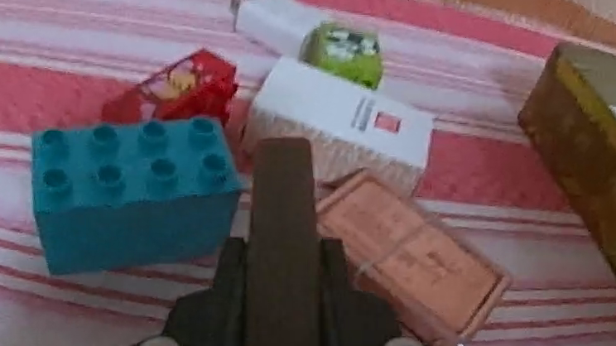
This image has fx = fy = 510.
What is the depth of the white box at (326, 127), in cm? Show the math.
Real size ~ 7.4 cm
Endpoints: (254, 99), (424, 166)
Size in the image = sqrt((424 - 254)**2 + (166 - 99)**2) = 183 px
Distance = focal length * real size / size in the image = 510 * 7.4 / 183 = 20.6 cm
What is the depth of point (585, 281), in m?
0.194
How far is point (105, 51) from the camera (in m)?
0.257
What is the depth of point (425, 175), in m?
0.230
